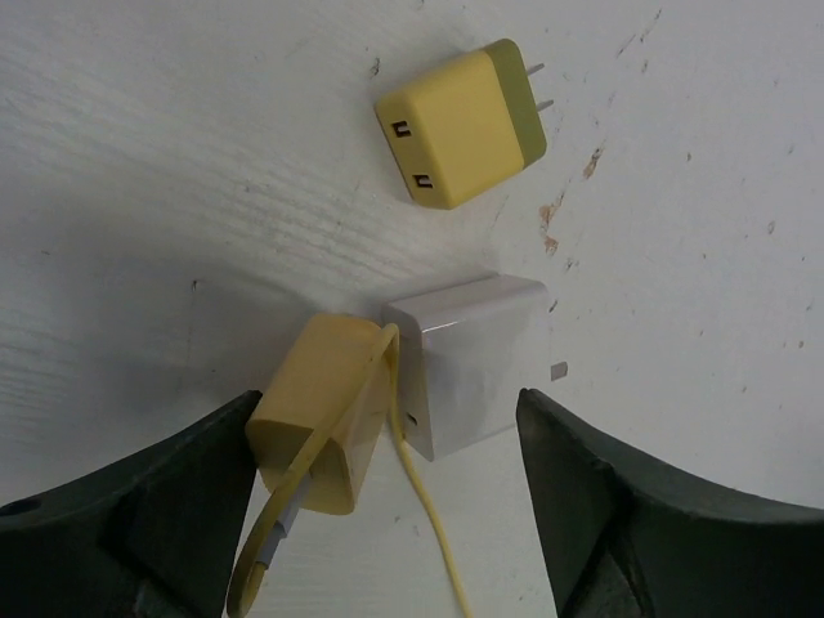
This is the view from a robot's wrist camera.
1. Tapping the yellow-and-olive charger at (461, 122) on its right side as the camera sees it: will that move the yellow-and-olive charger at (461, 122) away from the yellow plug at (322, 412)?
no
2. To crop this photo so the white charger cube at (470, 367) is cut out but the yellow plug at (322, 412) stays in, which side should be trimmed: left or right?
right
